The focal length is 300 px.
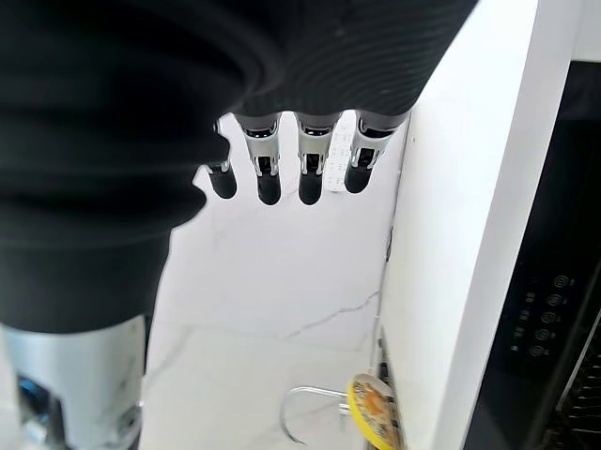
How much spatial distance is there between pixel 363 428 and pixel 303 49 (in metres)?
0.695

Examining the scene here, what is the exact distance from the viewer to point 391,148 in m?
0.777

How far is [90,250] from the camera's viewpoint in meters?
0.061

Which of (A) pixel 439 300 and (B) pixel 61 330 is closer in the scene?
(B) pixel 61 330

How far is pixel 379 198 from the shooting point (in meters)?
0.833

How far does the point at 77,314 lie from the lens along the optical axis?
6.3 cm

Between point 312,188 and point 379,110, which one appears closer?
point 379,110

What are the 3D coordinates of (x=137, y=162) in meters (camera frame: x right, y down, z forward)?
(-0.028, -0.014, 0.055)

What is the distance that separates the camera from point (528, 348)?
399 mm

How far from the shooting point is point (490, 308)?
0.355 meters

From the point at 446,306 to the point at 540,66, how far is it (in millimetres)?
300

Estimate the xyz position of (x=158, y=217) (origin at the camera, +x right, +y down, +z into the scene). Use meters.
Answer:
(-0.027, -0.005, 0.063)

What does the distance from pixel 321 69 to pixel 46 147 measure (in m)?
0.056

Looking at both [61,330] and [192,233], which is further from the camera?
[192,233]

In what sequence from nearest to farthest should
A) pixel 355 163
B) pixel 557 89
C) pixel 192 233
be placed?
pixel 355 163 < pixel 557 89 < pixel 192 233

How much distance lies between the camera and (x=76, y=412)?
6.6 cm

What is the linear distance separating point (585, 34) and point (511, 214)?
172 mm

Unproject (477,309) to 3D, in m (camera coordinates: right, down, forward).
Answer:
(0.232, 0.085, 0.361)

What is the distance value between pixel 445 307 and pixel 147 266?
1.481 ft

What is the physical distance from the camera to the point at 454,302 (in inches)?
15.75

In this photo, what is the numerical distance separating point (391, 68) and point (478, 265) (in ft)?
1.159

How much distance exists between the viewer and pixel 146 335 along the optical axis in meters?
0.083

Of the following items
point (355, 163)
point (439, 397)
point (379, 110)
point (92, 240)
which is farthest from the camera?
point (439, 397)
